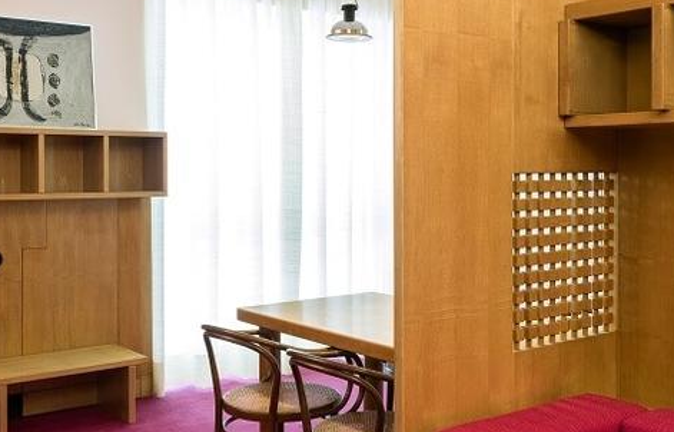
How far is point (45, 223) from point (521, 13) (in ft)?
10.9

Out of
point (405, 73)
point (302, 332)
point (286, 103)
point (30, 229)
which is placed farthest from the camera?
point (286, 103)

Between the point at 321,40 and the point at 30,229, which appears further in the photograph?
the point at 321,40

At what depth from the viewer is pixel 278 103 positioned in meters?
5.68

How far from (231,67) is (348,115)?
1.02 m

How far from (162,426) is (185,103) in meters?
1.95

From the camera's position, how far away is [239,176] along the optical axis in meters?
5.50

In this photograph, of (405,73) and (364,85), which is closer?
(405,73)

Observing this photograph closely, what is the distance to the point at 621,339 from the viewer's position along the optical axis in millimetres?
2674

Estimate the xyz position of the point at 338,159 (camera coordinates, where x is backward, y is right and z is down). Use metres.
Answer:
(-6.06, 0.01, -0.40)

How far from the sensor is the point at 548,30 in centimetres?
244

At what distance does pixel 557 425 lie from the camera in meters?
2.19

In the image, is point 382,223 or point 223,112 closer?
point 223,112

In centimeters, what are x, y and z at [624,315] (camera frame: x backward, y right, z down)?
(-266, 89, 31)

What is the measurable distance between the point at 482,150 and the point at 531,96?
250 millimetres

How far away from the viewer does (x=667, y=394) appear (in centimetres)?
256

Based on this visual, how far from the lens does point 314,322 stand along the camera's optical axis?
11.3 feet

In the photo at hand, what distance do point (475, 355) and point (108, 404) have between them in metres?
3.19

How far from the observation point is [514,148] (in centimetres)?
236

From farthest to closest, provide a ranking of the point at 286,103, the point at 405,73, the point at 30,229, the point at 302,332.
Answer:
the point at 286,103, the point at 30,229, the point at 302,332, the point at 405,73

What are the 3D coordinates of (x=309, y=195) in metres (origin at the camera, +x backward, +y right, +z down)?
(-5.92, -0.19, -0.14)

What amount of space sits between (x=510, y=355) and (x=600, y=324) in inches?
16.3

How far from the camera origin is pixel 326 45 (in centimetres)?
591
